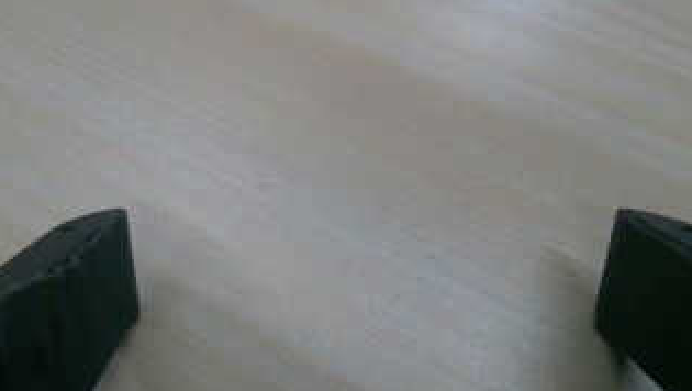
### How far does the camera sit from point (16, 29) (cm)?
13.1 cm.

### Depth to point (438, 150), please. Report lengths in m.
0.120 m.

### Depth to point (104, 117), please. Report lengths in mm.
120 mm.

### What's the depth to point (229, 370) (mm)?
96 mm.

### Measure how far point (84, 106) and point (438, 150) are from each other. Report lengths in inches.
3.6 in.

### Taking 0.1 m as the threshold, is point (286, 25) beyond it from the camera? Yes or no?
Yes.

